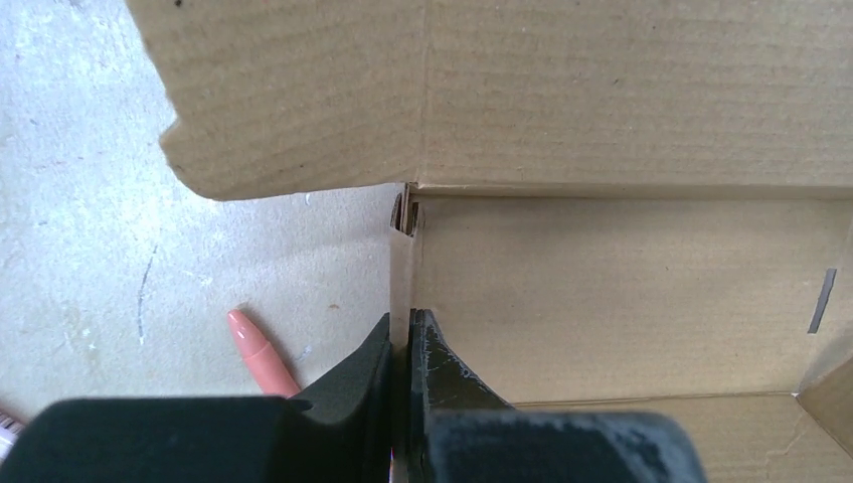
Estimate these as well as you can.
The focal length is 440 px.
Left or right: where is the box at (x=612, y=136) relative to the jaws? right
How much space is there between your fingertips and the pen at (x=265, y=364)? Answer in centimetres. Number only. 5.5
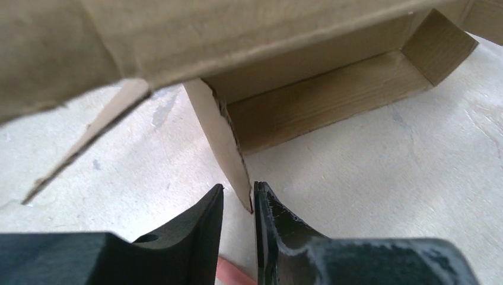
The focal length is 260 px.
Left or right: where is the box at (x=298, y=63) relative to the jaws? right
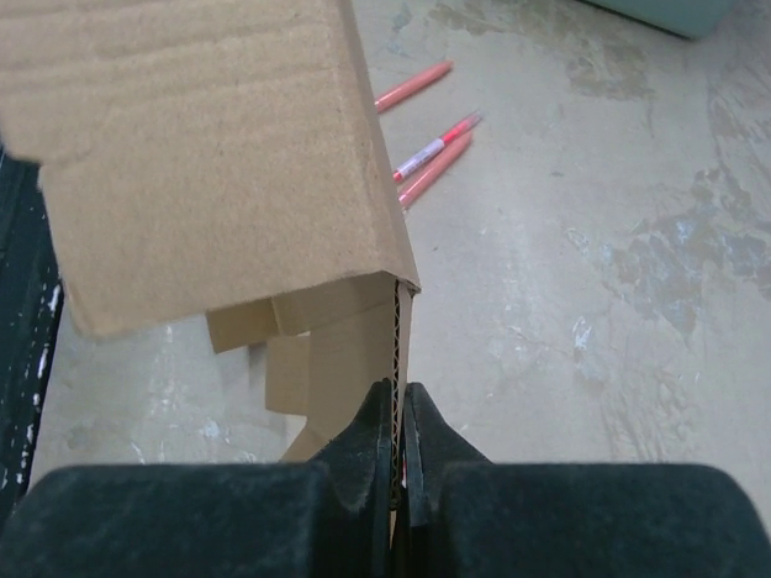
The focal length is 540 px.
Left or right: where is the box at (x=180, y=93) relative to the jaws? left
